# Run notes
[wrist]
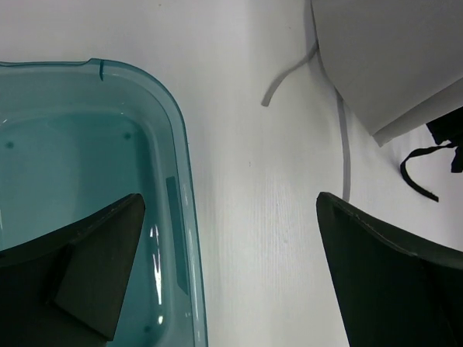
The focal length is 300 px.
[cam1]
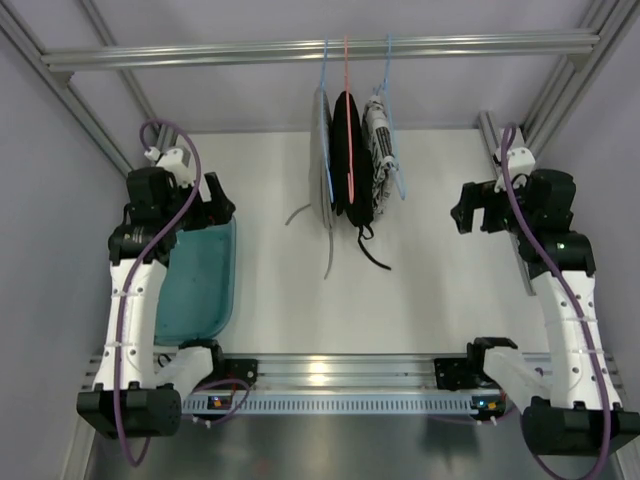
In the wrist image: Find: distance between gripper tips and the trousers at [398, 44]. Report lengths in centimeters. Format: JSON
{"estimate_cm": 28.2}
